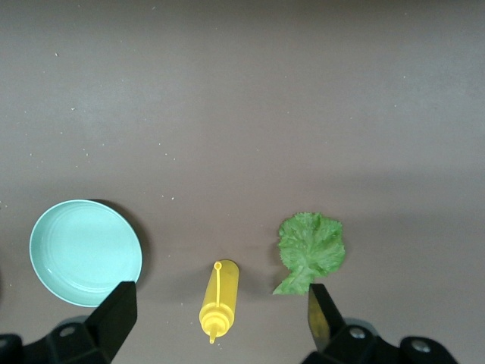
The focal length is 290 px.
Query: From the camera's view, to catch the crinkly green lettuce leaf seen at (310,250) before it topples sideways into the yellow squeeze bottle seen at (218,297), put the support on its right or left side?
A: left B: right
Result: A
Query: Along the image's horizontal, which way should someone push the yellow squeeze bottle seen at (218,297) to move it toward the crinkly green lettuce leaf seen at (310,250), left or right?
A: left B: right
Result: B
